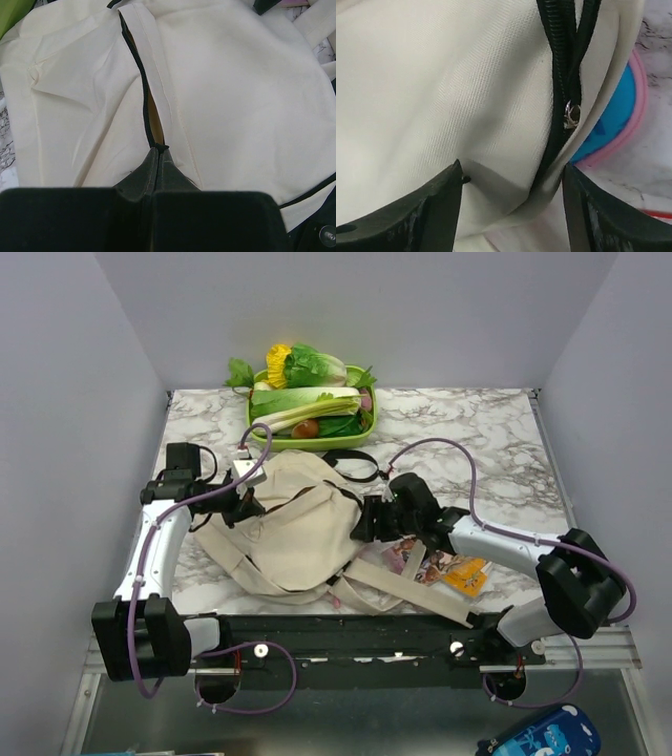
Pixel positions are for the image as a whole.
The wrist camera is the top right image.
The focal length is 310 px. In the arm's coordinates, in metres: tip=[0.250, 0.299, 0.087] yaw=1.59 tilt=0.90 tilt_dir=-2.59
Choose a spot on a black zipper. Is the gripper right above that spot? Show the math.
Black zipper: at (554, 28)
Where the gripper would land: (512, 170)
Error right in the image ≈ 0.027 m
Error up in the image ≈ 0.062 m
Image right, in the arm's axes = (cos(yaw), sin(yaw)) = (cos(1.59), sin(1.59)) = (-0.019, 1.000)
Image up, in the arm's axes = (-sin(yaw), cos(yaw)) = (-1.000, -0.019)
Move = error right × image right + error up × image up = 0.027 × (-0.019, 1.000) + 0.062 × (-1.000, -0.019) = (-0.063, 0.026) m
Target = tip + move = (0.250, 0.299) + (-0.063, 0.026) = (0.187, 0.325) m
Length of the move = √((-0.063)² + 0.026²) = 0.068 m
Lined up (within 0.02 m)? 0.068 ≥ 0.02, so no
